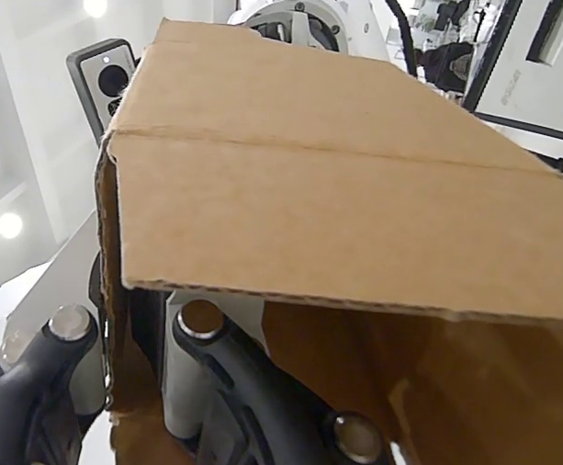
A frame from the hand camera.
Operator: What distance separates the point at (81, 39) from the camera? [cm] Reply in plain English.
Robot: Along the camera's viewing axis, the point at (81, 39) is 455 centimetres out.
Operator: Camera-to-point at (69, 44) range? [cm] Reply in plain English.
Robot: The range from the camera to the point at (69, 44) is 439 centimetres.
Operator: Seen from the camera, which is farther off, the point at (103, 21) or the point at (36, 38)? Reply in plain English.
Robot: Given the point at (103, 21) and the point at (36, 38), the farther one from the lens is the point at (103, 21).
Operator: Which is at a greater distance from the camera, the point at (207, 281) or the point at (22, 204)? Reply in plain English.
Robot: In terms of distance to the camera, between the point at (207, 281) and the point at (22, 204) the larger belongs to the point at (22, 204).
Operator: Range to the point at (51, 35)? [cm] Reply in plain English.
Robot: The point at (51, 35) sits 412 centimetres from the camera.
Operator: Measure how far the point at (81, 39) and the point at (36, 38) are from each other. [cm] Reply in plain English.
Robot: The vector from the point at (81, 39) to the point at (36, 38) has a length of 69 centimetres.
